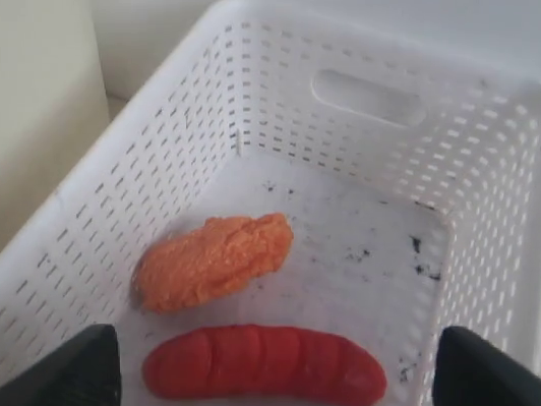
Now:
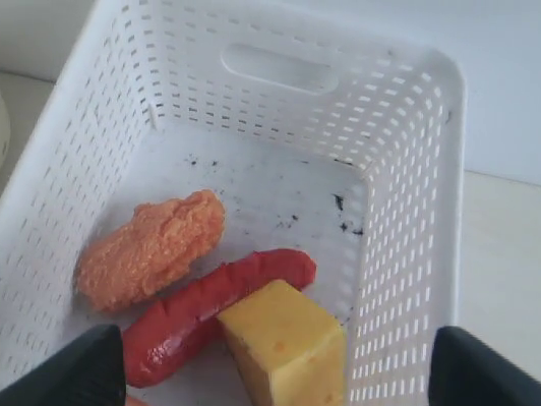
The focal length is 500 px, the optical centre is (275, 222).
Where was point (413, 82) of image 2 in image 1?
[506, 116]
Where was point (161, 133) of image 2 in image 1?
[244, 160]
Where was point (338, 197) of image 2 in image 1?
[415, 240]
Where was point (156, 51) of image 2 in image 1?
[250, 76]
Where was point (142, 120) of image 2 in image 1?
[229, 144]
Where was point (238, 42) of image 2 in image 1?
[328, 67]
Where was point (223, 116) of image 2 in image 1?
[305, 147]
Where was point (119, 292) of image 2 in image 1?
[173, 291]
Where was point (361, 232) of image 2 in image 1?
[438, 277]
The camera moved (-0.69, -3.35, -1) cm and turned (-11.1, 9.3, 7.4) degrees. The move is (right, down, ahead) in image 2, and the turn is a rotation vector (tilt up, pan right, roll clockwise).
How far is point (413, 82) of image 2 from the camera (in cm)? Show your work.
In image 1: (506, 116)
Lens distortion: small
Without the rotation = (506, 116) rotated by (11.1, -9.3, -7.4) degrees = (404, -6)
Parallax in y = -6 - 82 = -88 px
Pixels from centre = -6 - 222 = -228 px
Depth = (focal length × move down - pixels from centre × move ahead) / parallax = (500 × (-3.35) - (-228) × (-1)) / (-88) = (-1675 - 228) / (-88) = -1903 / (-88) = 21.6 cm
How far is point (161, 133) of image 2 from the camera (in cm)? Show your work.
In image 1: (244, 160)
Lens distortion: small
Without the rotation = (244, 160) rotated by (11.1, -9.3, -7.4) degrees = (143, 65)
Parallax in y = 65 - 133 = -68 px
Pixels from centre = 65 - 222 = -157 px
Depth = (focal length × move down - pixels from centre × move ahead) / parallax = (500 × (-3.35) - (-157) × (-1)) / (-68) = (-1675 - 157) / (-68) = -1832 / (-68) = 26.9 cm
